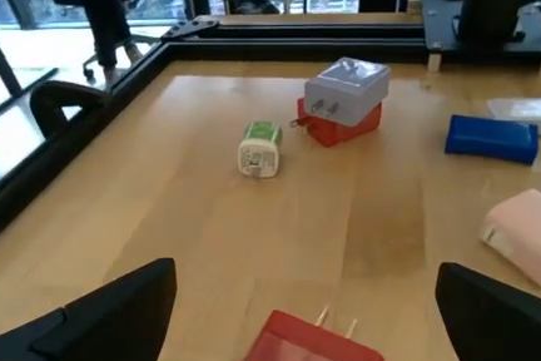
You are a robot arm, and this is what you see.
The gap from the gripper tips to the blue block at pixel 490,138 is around 25.3 cm.
